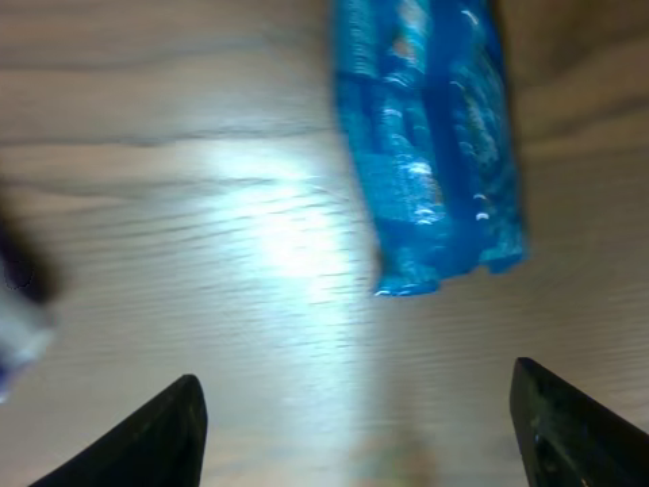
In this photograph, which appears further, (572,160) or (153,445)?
(572,160)

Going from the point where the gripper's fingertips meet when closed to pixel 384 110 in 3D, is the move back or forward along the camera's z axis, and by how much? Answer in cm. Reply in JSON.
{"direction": "forward", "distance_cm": 3.4}

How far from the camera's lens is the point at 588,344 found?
20.8 centimetres

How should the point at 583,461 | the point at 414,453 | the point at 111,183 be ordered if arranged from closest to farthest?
the point at 583,461 → the point at 111,183 → the point at 414,453

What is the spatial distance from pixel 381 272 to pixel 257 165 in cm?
6.9

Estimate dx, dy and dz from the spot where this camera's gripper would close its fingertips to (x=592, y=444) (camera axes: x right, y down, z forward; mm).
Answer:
(35, -5, -32)

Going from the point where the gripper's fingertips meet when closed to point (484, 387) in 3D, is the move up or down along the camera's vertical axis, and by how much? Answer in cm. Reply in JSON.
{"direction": "down", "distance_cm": 4.3}

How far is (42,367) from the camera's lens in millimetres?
231

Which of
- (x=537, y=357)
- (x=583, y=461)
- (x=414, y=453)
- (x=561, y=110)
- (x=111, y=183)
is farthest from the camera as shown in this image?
(x=414, y=453)

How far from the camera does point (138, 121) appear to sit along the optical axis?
0.15 meters

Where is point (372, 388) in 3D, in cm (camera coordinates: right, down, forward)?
(2.6, 7.8, 23.3)

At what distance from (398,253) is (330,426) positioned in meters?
0.14

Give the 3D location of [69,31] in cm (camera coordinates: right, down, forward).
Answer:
(-7.8, -6.5, 13.6)

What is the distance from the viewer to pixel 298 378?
23.0cm

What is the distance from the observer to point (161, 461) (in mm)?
75

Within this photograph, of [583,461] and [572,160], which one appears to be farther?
[572,160]

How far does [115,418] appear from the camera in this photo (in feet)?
0.84

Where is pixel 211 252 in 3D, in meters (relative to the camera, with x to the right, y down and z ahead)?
(-0.046, 0.004, 0.184)

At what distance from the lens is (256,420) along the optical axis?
0.25 m

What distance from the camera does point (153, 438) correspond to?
0.07 meters

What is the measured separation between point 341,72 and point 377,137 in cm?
2.3

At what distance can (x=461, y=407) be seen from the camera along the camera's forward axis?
241mm

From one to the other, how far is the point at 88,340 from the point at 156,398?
162mm

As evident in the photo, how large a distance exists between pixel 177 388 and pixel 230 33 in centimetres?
10.4

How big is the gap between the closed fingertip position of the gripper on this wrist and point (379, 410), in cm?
16.3

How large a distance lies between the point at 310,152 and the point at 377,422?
0.17m

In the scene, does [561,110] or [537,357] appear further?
[537,357]
